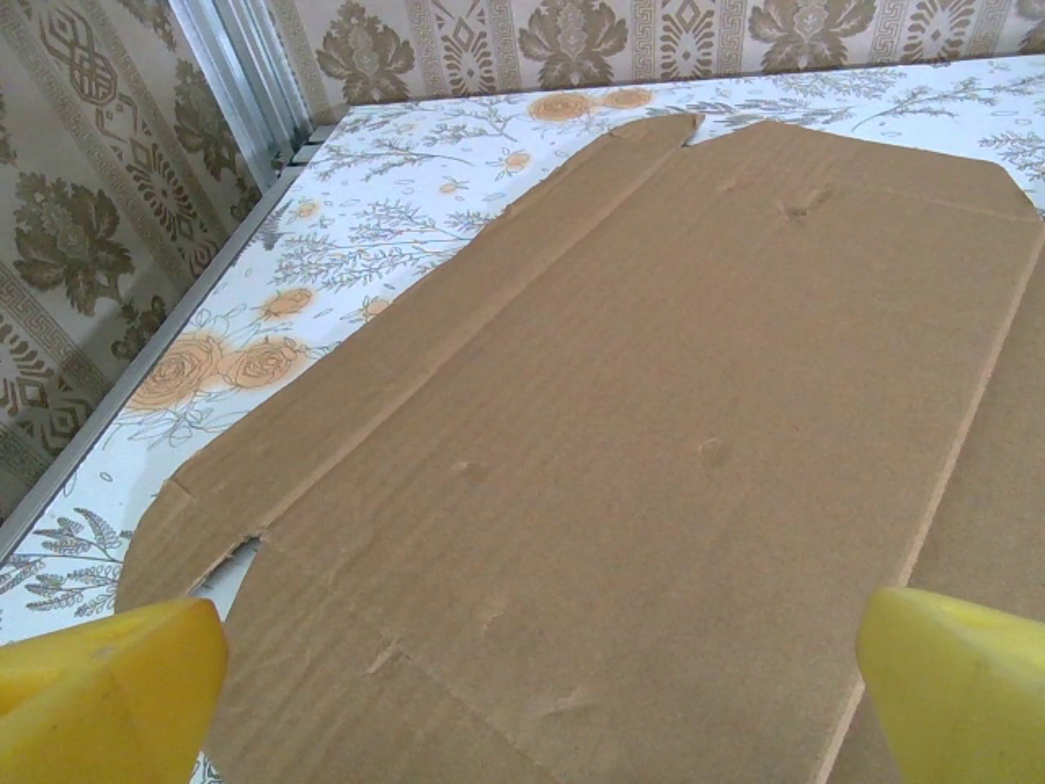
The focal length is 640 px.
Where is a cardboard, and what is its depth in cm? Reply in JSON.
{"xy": [582, 513], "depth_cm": 19.1}
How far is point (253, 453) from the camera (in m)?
0.226
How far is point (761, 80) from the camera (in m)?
0.377
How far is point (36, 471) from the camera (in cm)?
30.1
